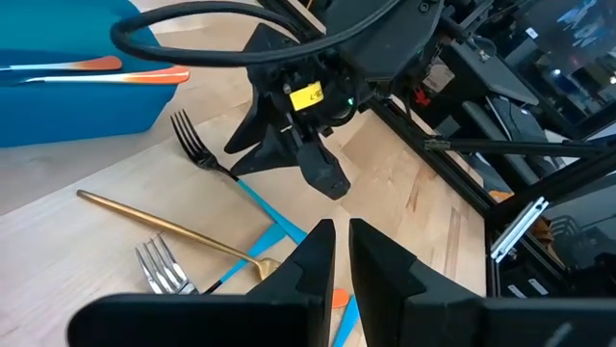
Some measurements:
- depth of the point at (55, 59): 29.7 cm
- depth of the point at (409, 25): 19.3 cm
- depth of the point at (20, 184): 22.4 cm
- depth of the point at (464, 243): 54.8 cm
